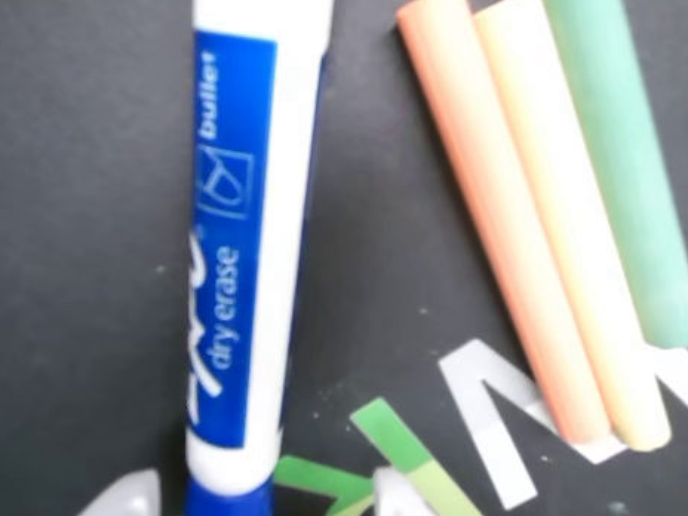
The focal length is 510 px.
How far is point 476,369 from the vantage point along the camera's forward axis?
100 millimetres

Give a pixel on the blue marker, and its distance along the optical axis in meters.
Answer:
[249,200], 0.070 meters

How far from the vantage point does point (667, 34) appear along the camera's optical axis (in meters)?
0.078

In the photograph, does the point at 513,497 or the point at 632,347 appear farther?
the point at 513,497

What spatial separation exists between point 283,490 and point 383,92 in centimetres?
8.4

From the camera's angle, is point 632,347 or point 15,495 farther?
point 15,495

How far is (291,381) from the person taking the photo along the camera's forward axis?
10.2 cm

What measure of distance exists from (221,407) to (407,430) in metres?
0.041

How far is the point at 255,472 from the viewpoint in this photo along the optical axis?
0.090 metres

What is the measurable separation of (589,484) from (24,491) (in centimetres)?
12.2

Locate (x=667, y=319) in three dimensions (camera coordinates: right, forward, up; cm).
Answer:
(5.3, 8.5, -1.0)

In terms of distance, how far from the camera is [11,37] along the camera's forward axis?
8.0 cm

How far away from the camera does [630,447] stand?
0.314 feet

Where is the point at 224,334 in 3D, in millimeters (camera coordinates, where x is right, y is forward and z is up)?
(-18, 78, -12)

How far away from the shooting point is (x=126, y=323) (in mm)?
98

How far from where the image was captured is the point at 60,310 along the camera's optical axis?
0.318 feet

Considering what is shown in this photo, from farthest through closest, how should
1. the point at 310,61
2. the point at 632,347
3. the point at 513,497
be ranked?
the point at 513,497
the point at 632,347
the point at 310,61

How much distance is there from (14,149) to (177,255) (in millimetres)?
31
